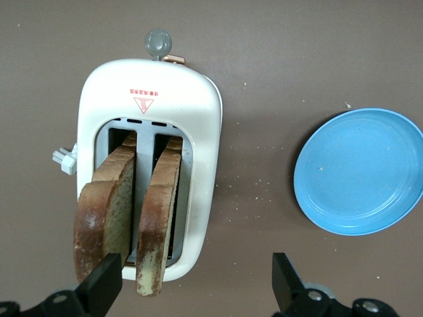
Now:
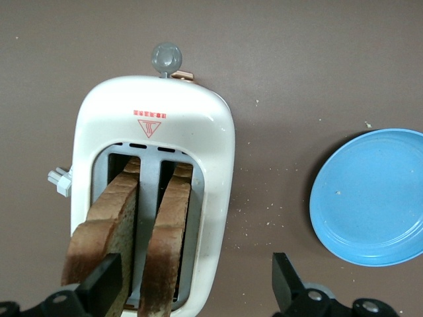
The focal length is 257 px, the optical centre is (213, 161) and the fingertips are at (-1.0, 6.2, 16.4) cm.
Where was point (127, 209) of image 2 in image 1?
[126, 175]
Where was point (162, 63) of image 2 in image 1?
[154, 47]
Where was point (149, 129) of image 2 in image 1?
[144, 106]
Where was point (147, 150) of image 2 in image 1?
[142, 124]
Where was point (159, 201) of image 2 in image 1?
[153, 168]
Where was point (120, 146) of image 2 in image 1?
[119, 122]
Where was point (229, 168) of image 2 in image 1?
[215, 140]
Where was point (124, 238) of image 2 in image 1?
[124, 200]
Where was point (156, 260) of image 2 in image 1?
[150, 209]
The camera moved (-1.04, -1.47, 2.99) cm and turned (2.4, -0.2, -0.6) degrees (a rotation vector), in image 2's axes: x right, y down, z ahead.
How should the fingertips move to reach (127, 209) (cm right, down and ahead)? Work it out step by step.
In image 1: (126, 175)
Lens distortion: small
Without the rotation = (126, 175) rotated by (-2.4, 0.2, 0.6) degrees = (127, 185)
Parallax in y = 185 - 209 = -24 px
Pixels from centre = 185 - 161 = 24 px
Depth = (focal length * move down - pixels from centre * move ahead) / parallax = (257 * (-1.47) - 24 * 2.99) / (-24) = (-377.79 - 71.76) / (-24) = -449.55 / (-24) = 18.7 cm
Right of the camera = (x - centre x) * depth / focal length = (127 - 213) * 18.7 / 257 = -6.3 cm
Down from the camera = (y - centre y) * depth / focal length = (209 - 161) * 18.7 / 257 = 3.5 cm
From the fingertips = (right, down, depth) - fingertips = (-6.3, 3.5, 18.7) - (-1.0, 6.2, 16.4) = (-5.3, -2.7, 2.3) cm
Would the fingertips close on that exact spot? no
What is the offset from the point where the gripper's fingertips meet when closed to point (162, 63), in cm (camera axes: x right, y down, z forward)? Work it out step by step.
In image 1: (154, 47)
Lens distortion: small
Without the rotation = (154, 47) rotated by (-2.4, 0.2, 0.6) degrees = (157, 59)
Parallax in x = 157 - 162 = -5 px, too small to triangulate
Depth by eye: about 19.5 cm
Right of the camera = (x - centre x) * depth / focal length = (162 - 213) * 19.5 / 257 = -3.9 cm
Down from the camera = (y - centre y) * depth / focal length = (63 - 161) * 19.5 / 257 = -7.4 cm
From the fingertips = (right, down, depth) - fingertips = (-3.9, -7.4, 19.5) - (-1.0, 6.2, 16.4) = (-2.9, -13.6, 3.1) cm
Would the fingertips close on that exact spot? no
